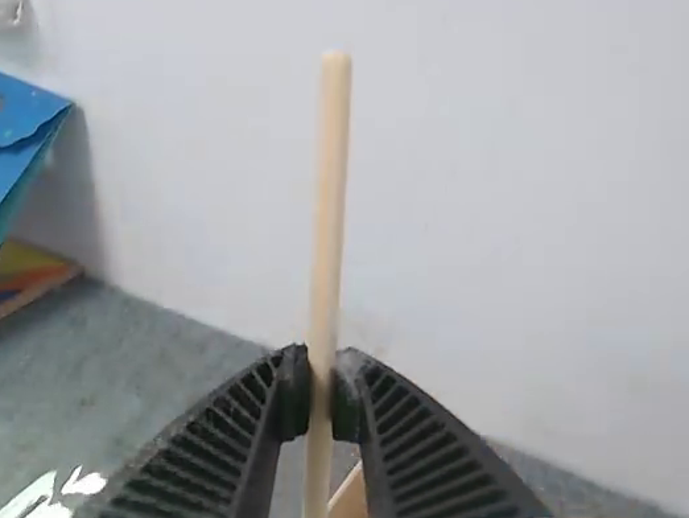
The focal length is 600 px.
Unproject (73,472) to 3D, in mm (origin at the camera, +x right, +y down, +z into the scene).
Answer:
(-189, 149, 427)

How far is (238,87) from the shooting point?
0.425 metres

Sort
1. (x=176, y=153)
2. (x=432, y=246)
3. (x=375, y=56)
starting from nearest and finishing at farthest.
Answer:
(x=375, y=56) → (x=432, y=246) → (x=176, y=153)

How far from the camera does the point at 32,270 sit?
1.957 feet

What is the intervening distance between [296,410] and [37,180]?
556 millimetres

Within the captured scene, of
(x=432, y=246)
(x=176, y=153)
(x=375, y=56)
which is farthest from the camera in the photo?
(x=176, y=153)

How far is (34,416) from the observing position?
18.32 inches

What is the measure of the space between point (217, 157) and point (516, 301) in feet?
0.818

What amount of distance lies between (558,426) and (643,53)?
26.9 centimetres

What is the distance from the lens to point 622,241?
358 mm

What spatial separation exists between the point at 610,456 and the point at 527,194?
21.0 centimetres

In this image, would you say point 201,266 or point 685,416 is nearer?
point 685,416

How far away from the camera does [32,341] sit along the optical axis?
1.745ft

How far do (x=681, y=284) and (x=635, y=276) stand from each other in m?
0.025

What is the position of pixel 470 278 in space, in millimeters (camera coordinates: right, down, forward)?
(88, 13, 419)

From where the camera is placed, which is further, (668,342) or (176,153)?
(176,153)

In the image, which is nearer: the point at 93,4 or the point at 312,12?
the point at 312,12

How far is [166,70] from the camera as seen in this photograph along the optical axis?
0.445 m

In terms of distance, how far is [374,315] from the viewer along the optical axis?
477mm

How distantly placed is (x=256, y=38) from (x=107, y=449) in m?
0.311

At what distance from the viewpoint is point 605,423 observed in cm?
42.8

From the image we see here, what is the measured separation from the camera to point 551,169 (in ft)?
1.166

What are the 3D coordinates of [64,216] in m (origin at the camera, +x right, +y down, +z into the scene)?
(-0.277, -0.043, 0.595)
